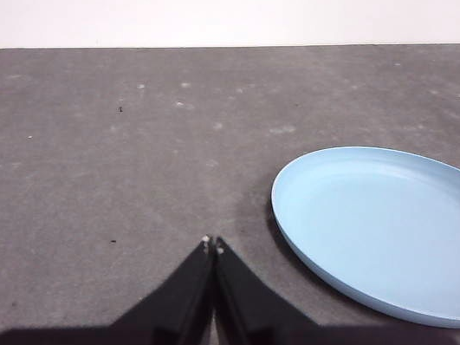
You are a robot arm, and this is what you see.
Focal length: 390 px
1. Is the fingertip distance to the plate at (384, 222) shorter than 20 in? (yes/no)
Yes
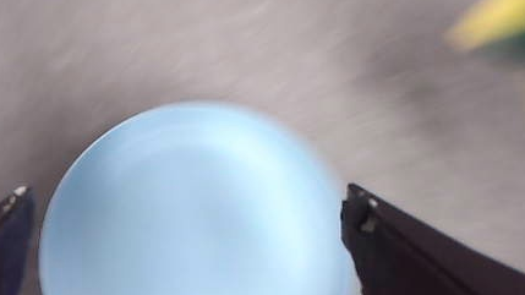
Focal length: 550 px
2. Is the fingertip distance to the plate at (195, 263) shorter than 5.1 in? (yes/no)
No
